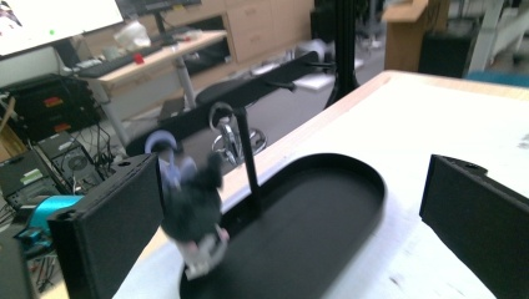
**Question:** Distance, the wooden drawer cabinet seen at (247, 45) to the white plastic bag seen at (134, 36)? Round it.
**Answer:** 154 cm.

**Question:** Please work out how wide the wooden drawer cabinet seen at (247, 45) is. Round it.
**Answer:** 23 cm.

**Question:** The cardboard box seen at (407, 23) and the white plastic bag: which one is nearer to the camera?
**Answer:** The white plastic bag.

